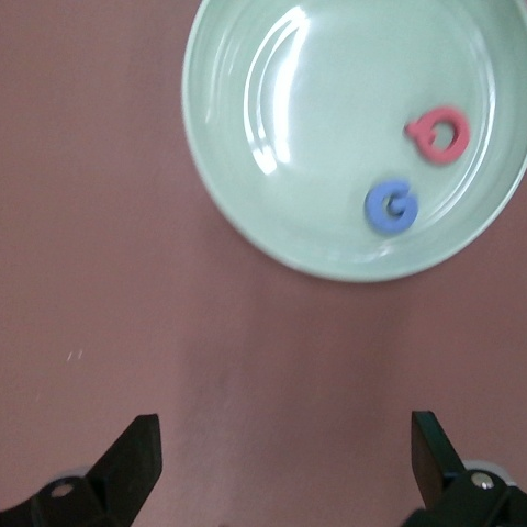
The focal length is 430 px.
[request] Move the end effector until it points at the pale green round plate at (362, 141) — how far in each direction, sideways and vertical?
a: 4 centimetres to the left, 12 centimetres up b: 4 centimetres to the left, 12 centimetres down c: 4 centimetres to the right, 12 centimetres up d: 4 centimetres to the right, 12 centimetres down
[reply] c
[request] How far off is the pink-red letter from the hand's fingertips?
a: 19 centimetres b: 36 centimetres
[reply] a
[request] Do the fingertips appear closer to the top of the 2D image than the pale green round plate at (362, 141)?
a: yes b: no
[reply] b
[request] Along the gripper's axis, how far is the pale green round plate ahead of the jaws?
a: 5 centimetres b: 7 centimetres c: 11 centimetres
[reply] c
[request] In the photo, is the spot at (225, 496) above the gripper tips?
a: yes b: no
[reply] b
